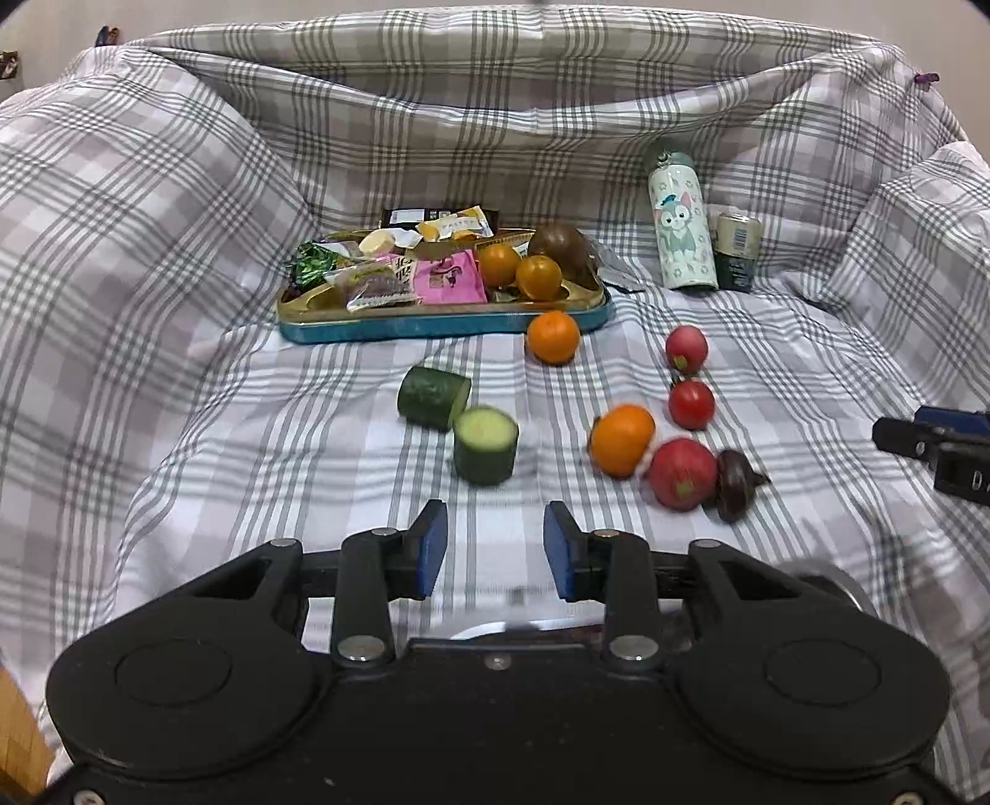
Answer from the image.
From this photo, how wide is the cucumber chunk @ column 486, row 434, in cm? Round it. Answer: about 3 cm
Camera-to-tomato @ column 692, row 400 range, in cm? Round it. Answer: about 29 cm
